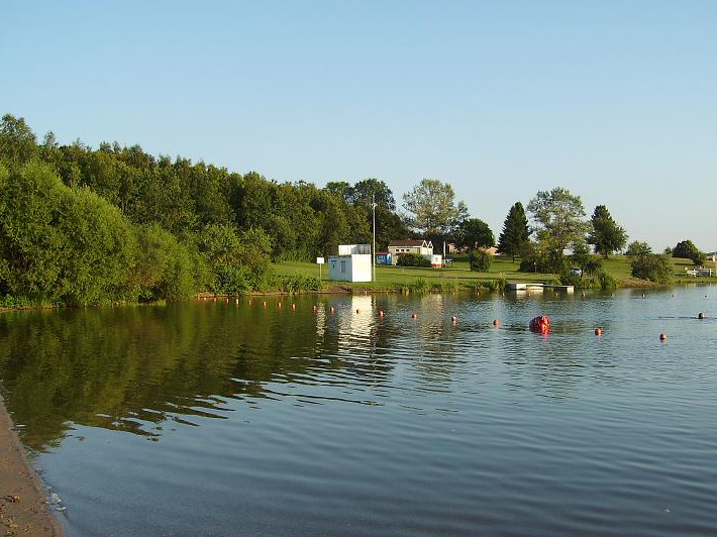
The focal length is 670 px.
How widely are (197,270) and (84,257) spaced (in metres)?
19.8

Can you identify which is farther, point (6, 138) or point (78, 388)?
point (6, 138)

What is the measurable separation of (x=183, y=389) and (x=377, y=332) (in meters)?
21.0

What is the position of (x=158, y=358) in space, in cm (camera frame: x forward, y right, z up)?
(2835, -854, -386)

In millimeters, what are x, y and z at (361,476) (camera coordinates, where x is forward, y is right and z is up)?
(12920, 49, -4057)

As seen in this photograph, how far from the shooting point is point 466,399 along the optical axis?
20.7 m

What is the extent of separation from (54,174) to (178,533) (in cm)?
5360

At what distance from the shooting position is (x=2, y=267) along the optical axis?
50.9 m

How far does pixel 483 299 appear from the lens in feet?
256

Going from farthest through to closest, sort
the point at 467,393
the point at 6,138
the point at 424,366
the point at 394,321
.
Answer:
the point at 6,138 → the point at 394,321 → the point at 424,366 → the point at 467,393

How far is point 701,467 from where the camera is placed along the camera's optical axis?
1369 cm

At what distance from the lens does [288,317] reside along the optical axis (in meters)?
51.0

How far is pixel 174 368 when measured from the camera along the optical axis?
84.3ft

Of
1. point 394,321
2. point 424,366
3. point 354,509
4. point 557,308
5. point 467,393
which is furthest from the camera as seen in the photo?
point 557,308

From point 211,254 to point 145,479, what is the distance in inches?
2682

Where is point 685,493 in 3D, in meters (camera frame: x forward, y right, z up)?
(12.08, 5.95, -4.09)

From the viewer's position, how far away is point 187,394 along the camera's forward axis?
2095cm

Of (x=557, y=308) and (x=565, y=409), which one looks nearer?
(x=565, y=409)

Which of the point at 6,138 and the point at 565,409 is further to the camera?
the point at 6,138

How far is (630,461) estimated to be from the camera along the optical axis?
14.1 m

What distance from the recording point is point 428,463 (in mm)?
13855

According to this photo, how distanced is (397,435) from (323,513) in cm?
552

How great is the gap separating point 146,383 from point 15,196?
36.4 meters
